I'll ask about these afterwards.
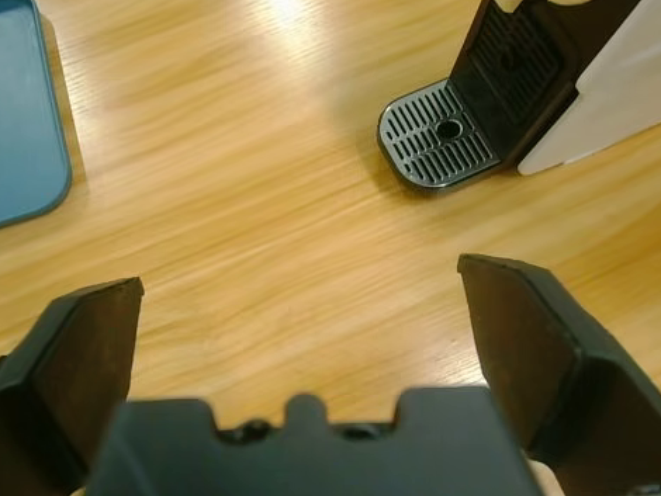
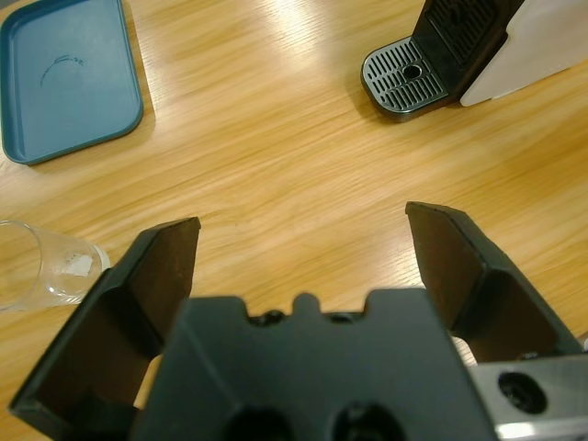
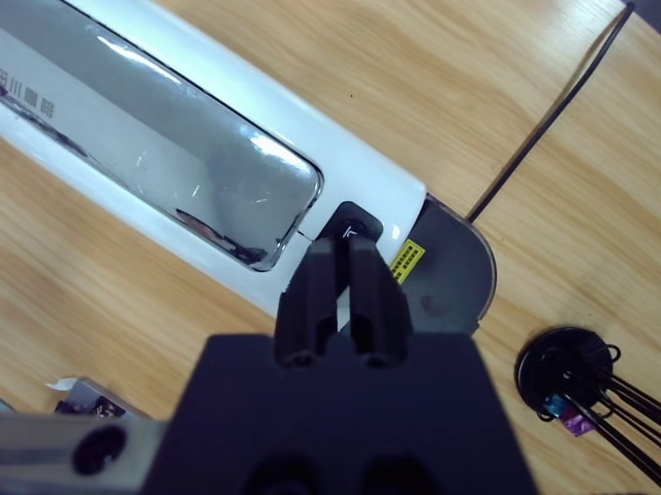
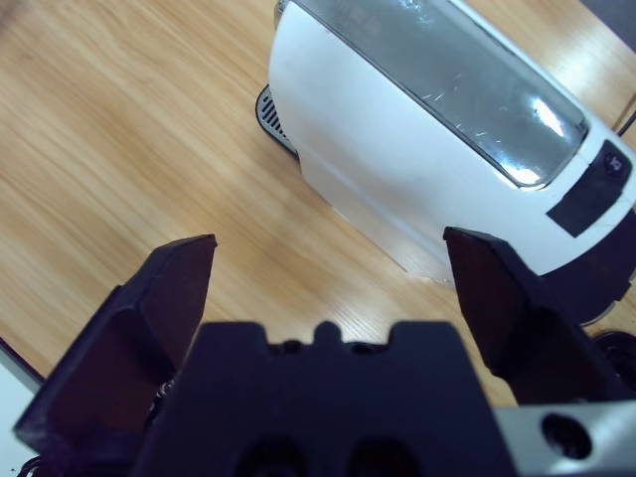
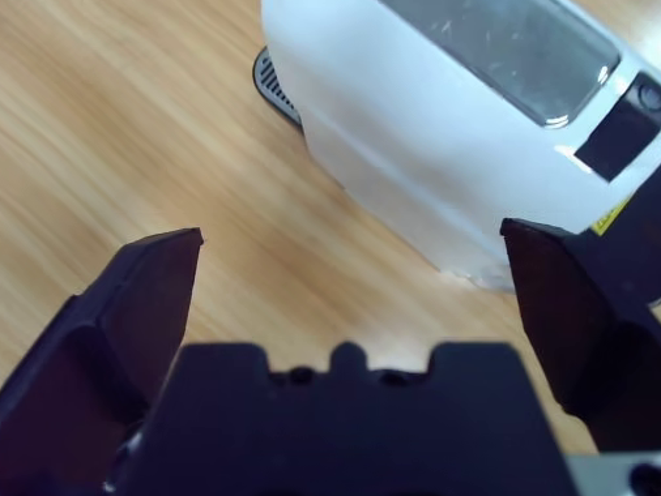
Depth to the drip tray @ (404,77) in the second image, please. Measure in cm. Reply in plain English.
Seen from the camera, the drip tray @ (404,77) in the second image lies at a depth of 29.7 cm.

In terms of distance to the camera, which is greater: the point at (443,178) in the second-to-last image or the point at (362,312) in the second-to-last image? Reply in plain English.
Of the point at (443,178) in the second-to-last image and the point at (362,312) in the second-to-last image, the one farther from the camera is the point at (362,312) in the second-to-last image.

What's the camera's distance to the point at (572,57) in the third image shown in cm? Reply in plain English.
The distance between the lens and the point at (572,57) in the third image shown is 31.0 cm.

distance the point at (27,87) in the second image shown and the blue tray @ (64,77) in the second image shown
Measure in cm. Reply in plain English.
The distance separating the point at (27,87) in the second image shown and the blue tray @ (64,77) in the second image shown is roughly 5.2 cm.

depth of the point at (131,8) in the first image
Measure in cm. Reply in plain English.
The photo places the point at (131,8) in the first image at a depth of 41.0 cm.

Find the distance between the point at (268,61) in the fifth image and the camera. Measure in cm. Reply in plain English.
From the lens, the point at (268,61) in the fifth image is about 36.4 cm away.

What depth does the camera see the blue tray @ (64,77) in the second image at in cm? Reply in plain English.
Along the camera's viewing axis, the blue tray @ (64,77) in the second image is 32.7 cm out.

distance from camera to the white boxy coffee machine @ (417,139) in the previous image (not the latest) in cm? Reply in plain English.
From where the picture was taken, the white boxy coffee machine @ (417,139) in the previous image (not the latest) is about 14.7 cm away.

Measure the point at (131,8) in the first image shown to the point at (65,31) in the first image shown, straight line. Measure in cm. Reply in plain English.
Measured in 3D, the distance from the point at (131,8) in the first image shown to the point at (65,31) in the first image shown is 6.5 cm.

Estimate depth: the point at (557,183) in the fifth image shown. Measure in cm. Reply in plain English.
The z-distance from the camera to the point at (557,183) in the fifth image shown is 16.3 cm.

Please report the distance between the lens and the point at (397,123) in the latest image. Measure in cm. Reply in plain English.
The point at (397,123) in the latest image lies at roughly 19.3 cm from the camera.

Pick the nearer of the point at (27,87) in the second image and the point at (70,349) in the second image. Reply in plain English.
Weighing the point at (27,87) in the second image against the point at (70,349) in the second image for camera distance, the nearer is the point at (70,349) in the second image.

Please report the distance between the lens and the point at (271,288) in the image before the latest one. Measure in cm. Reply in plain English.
The photo places the point at (271,288) in the image before the latest one at a depth of 35.2 cm.

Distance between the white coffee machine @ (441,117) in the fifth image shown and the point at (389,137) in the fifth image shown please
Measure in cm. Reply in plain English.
Measured in 3D, the distance from the white coffee machine @ (441,117) in the fifth image shown to the point at (389,137) in the fifth image shown is 3.7 cm.

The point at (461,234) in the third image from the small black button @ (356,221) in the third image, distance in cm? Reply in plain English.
As the crow flies, the point at (461,234) in the third image to the small black button @ (356,221) in the third image is 8.0 cm.

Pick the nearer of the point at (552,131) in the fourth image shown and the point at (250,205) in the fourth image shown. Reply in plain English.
Of the point at (552,131) in the fourth image shown and the point at (250,205) in the fourth image shown, the one in front from the camera's view is the point at (552,131) in the fourth image shown.

